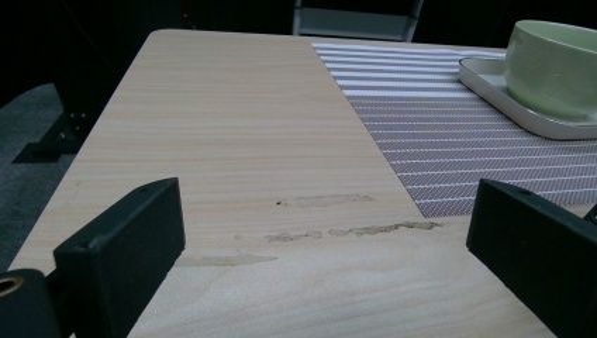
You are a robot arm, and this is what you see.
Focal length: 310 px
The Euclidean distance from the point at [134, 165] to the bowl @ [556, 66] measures 342 mm.
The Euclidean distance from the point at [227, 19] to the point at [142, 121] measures 1238 mm.
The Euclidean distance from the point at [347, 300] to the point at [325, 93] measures 203 mm.
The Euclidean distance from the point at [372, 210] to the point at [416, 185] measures 42 mm.
